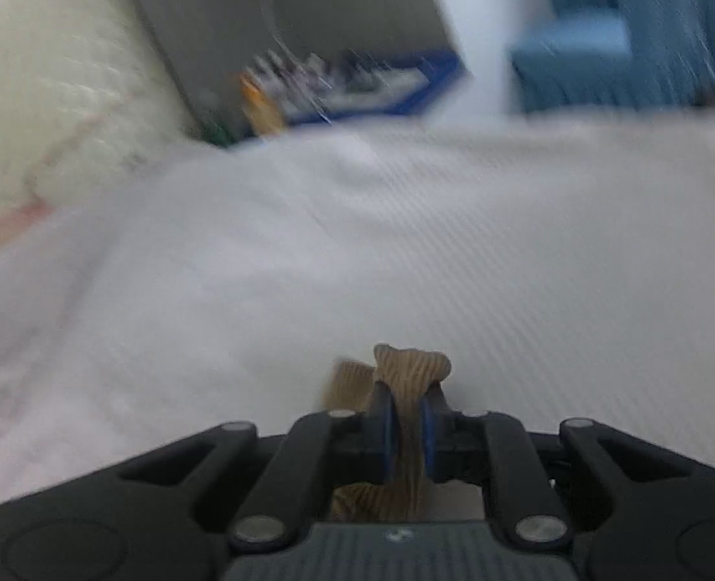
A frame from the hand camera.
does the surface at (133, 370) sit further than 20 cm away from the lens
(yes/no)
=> yes
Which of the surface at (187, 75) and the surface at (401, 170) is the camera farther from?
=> The more distant is the surface at (187, 75).
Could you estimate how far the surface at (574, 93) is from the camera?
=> The surface at (574, 93) sits about 95.9 cm away.
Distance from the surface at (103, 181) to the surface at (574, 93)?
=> Just about 101.9 cm.
